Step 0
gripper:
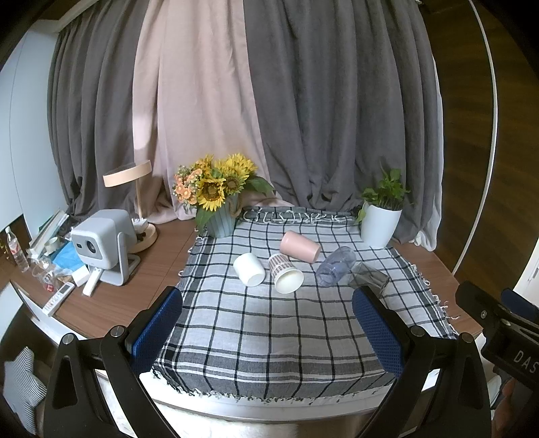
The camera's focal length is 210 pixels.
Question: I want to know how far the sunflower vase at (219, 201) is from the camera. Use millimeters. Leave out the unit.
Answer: 560

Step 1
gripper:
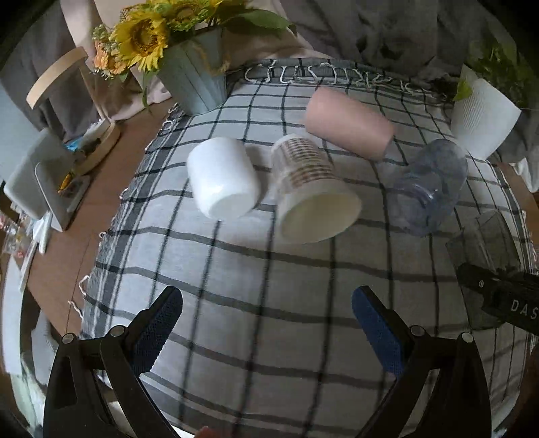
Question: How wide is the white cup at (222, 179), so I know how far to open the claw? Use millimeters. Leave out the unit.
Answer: 63

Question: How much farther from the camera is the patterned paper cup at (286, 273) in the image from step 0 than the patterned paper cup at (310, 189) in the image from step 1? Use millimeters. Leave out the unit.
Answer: 337

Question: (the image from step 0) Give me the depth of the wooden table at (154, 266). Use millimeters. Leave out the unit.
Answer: 574

